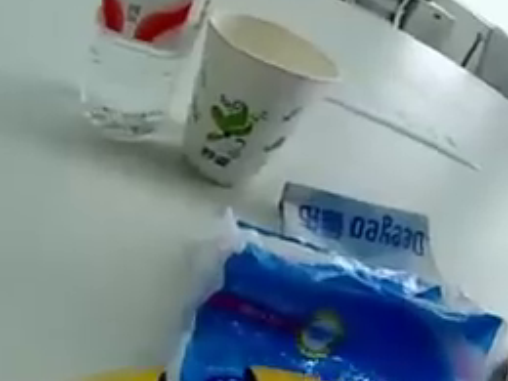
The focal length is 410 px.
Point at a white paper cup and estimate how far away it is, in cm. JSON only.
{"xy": [262, 75], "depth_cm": 18.2}
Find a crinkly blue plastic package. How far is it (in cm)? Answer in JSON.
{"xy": [294, 305], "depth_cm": 13.4}
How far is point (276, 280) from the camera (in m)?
0.132
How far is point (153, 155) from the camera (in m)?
0.235
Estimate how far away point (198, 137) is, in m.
0.221
